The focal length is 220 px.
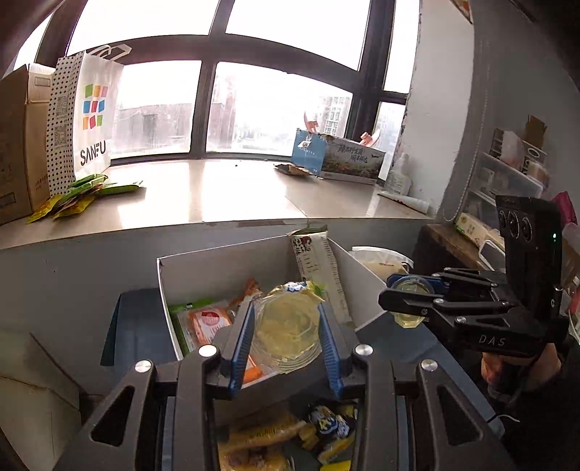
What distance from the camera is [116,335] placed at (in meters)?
0.269

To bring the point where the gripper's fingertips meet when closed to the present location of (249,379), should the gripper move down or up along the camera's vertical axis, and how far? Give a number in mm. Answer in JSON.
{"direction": "down", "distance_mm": 116}

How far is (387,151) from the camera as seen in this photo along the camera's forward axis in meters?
0.861

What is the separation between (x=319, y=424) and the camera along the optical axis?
187mm

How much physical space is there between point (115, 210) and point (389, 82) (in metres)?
1.189

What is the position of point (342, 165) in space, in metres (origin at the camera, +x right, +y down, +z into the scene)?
(0.207, -0.315, 0.759)

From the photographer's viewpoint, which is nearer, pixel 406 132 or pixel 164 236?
pixel 164 236

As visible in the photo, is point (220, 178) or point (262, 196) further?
point (220, 178)

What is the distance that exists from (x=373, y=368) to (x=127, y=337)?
0.365m

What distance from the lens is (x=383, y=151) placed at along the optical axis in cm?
79.5

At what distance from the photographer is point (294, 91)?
2.549ft

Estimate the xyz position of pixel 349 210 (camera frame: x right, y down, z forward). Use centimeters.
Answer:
(15.5, -10.0, 52.9)

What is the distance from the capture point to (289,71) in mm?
693

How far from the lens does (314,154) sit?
75.0 cm

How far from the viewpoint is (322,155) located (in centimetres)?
71.6

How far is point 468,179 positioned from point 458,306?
79.1 cm

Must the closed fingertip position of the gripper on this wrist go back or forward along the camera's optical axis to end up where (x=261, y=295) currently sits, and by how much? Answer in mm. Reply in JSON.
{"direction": "forward", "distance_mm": 205}

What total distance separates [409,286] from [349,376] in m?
0.134

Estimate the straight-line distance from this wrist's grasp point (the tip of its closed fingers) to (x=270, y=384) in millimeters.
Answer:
104

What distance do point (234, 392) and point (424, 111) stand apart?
973 millimetres

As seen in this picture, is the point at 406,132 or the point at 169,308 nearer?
the point at 169,308

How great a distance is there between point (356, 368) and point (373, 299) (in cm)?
28.0

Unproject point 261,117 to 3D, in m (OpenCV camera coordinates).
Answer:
(-0.102, -0.554, 0.799)

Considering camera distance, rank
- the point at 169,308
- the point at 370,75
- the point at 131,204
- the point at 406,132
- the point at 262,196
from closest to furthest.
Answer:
1. the point at 169,308
2. the point at 131,204
3. the point at 262,196
4. the point at 406,132
5. the point at 370,75

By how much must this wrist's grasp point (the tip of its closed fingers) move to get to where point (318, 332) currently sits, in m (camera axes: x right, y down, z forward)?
(0.018, 0.011, -0.012)

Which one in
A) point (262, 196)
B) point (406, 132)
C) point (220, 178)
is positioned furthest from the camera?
point (406, 132)

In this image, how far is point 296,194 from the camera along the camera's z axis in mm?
555
